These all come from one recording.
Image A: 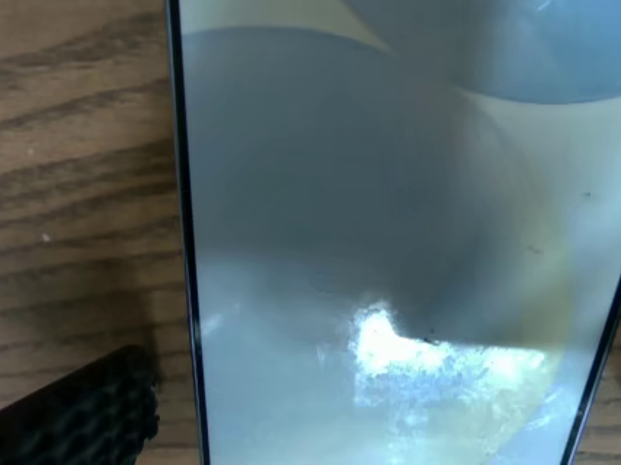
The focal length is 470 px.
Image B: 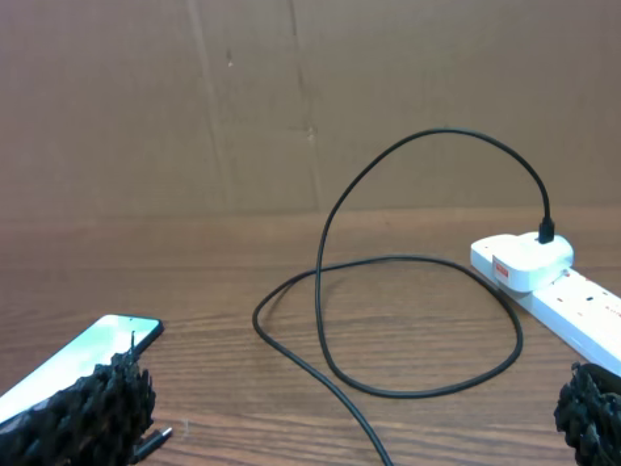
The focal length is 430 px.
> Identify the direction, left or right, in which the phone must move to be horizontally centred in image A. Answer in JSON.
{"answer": "left"}
